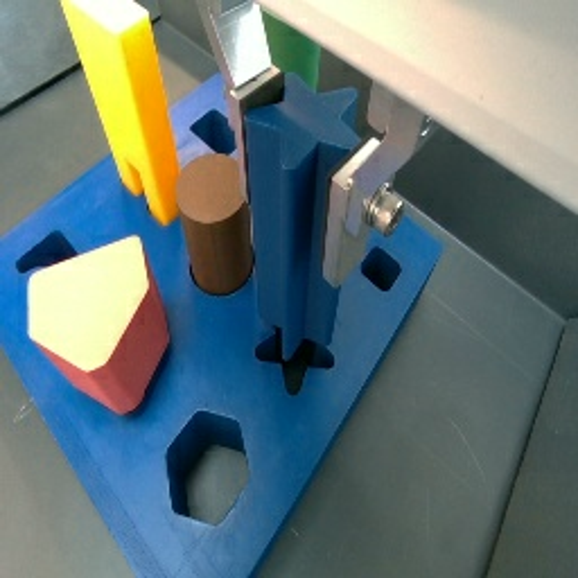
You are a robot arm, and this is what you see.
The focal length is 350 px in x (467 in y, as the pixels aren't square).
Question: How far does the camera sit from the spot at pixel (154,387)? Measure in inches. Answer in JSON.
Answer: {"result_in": 7.7}

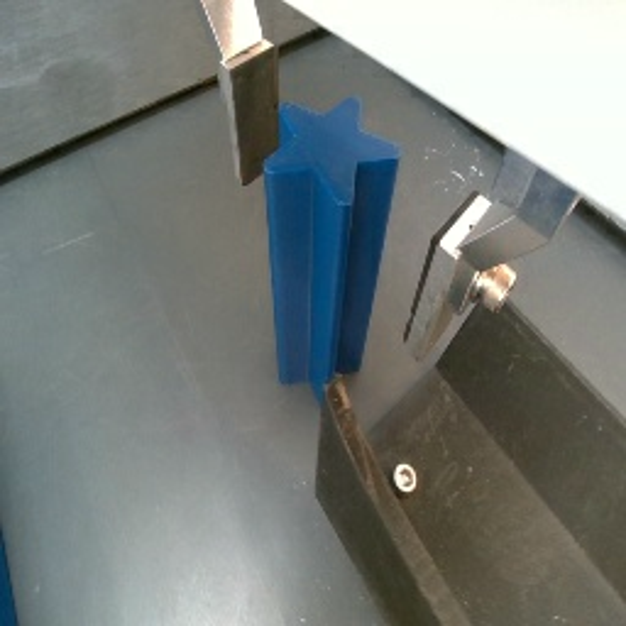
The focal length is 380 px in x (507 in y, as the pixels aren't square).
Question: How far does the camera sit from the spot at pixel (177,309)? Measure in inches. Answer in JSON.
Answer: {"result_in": 8.5}

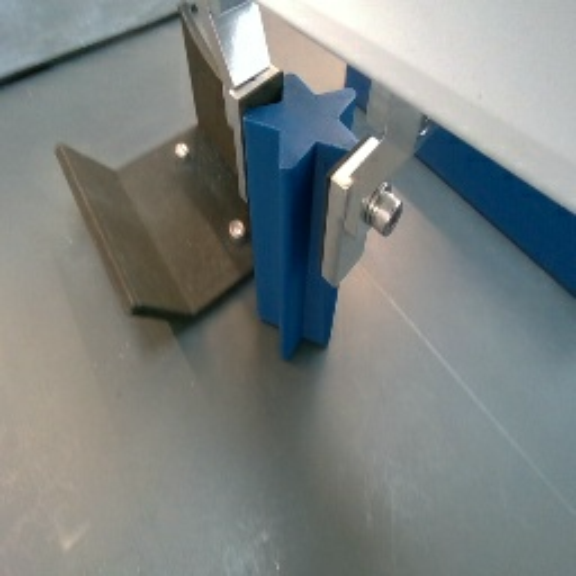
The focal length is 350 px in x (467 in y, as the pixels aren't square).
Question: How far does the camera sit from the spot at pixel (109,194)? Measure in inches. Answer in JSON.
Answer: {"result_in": 8.9}

